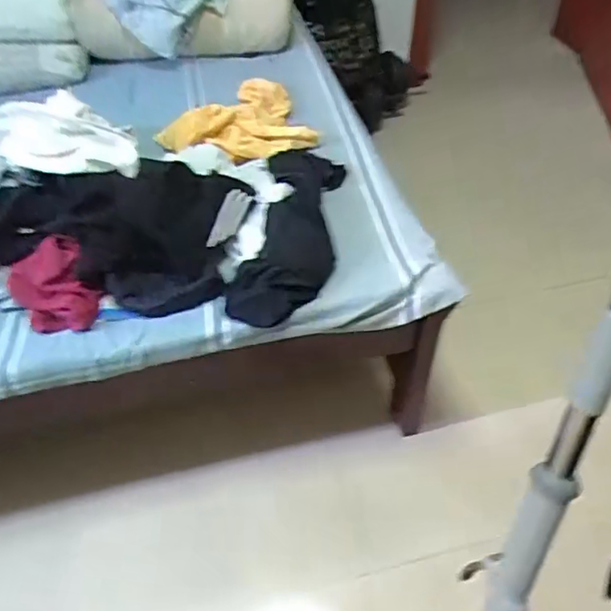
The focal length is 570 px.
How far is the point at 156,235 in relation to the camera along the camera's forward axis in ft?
3.16

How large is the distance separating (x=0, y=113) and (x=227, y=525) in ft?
2.75

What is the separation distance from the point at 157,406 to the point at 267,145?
566 mm

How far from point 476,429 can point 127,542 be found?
0.77 meters

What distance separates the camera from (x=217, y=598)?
1.08m

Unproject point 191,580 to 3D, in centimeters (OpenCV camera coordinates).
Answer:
(-21.4, 51.5, 107.8)

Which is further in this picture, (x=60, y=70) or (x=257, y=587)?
(x=60, y=70)

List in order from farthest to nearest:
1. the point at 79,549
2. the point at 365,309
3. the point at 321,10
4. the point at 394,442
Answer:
the point at 321,10 → the point at 394,442 → the point at 79,549 → the point at 365,309

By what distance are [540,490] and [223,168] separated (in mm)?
830

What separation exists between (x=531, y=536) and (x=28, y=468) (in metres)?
0.97

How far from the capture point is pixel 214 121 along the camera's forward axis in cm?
119.5

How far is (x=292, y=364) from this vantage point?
3.346ft

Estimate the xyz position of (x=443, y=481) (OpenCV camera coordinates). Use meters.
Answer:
(0.279, 0.358, 1.164)

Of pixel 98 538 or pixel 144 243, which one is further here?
pixel 98 538

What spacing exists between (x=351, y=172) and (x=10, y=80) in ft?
2.93

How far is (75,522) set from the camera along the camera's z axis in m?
1.07

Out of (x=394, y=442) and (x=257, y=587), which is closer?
(x=257, y=587)

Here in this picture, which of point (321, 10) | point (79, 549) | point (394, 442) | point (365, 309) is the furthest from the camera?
point (321, 10)

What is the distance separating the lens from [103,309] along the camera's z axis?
3.054ft

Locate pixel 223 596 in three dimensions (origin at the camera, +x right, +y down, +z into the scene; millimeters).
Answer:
(-155, 546, 1079)

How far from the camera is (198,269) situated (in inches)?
38.64

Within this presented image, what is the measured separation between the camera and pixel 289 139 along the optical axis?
1.19 metres

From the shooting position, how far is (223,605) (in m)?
1.07
